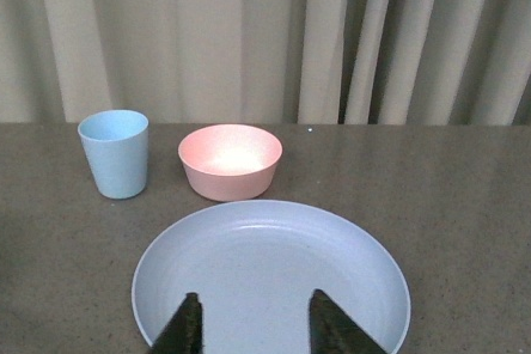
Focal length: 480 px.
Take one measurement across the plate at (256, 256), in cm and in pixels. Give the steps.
Real size ~ 22.0 cm
Edge pixels: (132, 302), (409, 302)
Size in the image = 409 - 132 = 277 px
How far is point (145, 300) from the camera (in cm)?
39.0
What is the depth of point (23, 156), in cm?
64.8
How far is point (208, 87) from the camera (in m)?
0.69
